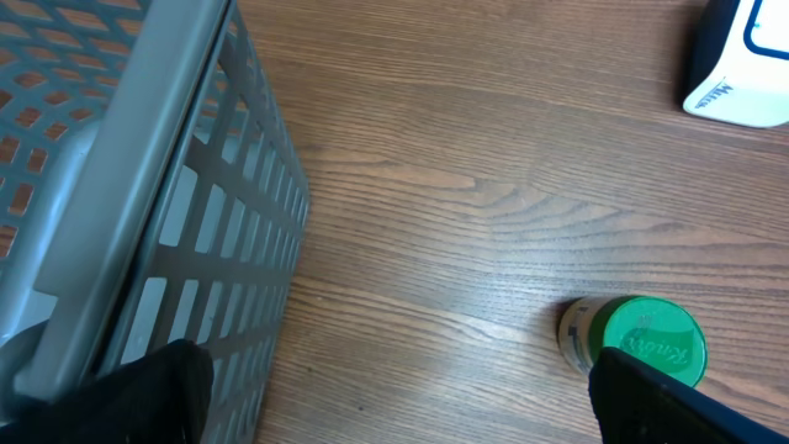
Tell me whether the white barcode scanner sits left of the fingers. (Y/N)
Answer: N.
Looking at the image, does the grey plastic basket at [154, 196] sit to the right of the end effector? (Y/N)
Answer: N.
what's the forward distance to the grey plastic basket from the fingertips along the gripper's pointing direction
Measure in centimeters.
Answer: About 1.3 cm.
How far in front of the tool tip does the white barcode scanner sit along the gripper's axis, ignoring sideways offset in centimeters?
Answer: About 26.9 cm.
